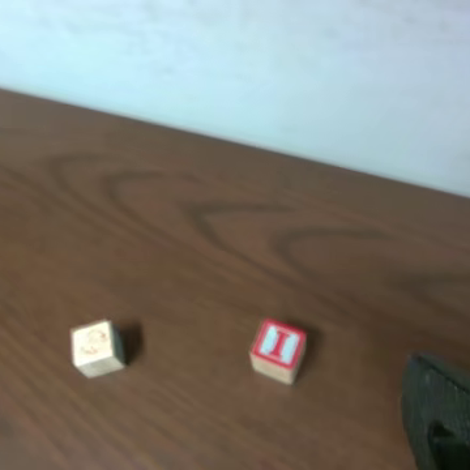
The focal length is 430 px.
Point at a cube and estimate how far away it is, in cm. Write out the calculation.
Location: (278, 345)
Opposite edges: (269, 376), (286, 325)
Span in the image = sqrt((286 - 269)^2 + (376 - 325)^2) = 54 px
Actual span ≈ 3.8 cm
Depth = focal length * actual span / span in the image = 430 * 3.8 / 54 = 30.3 cm
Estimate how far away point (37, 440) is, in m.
0.31
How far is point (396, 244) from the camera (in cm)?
34.6
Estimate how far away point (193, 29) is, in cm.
41.7
